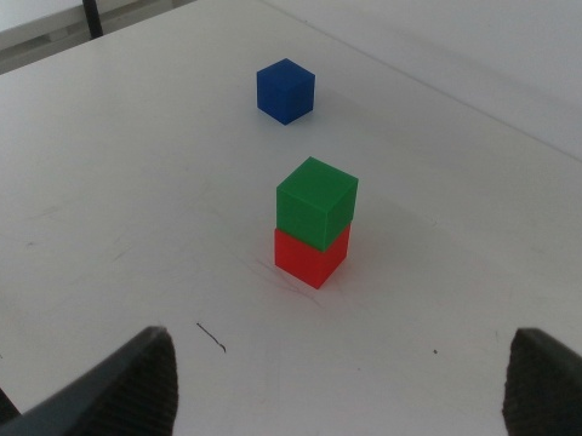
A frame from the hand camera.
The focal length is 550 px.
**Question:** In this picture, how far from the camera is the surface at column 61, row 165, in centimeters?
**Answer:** Maybe 62.9 centimeters.

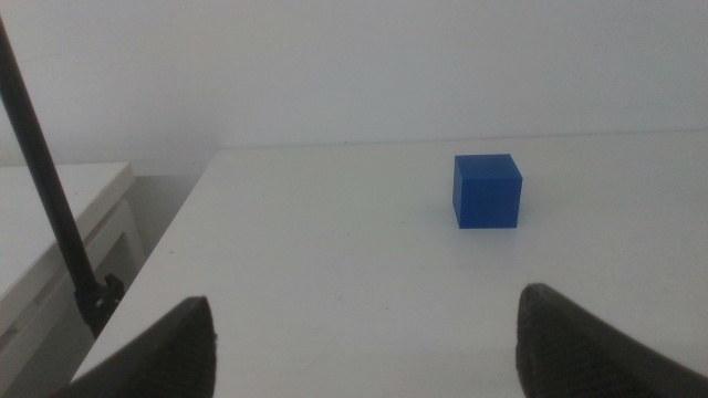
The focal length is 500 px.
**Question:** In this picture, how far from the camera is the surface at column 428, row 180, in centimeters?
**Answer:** Maybe 55.1 centimeters.

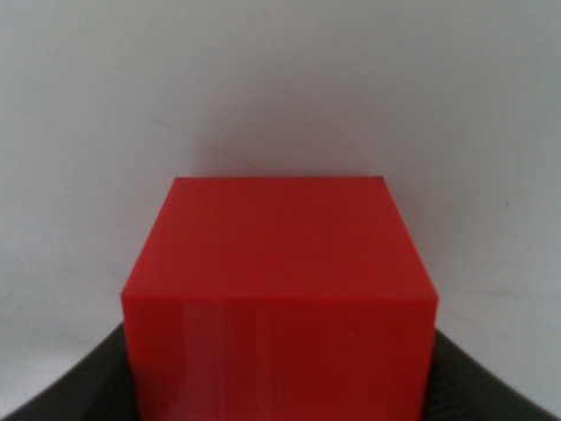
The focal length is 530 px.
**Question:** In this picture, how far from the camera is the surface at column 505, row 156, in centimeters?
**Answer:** Maybe 13.5 centimeters.

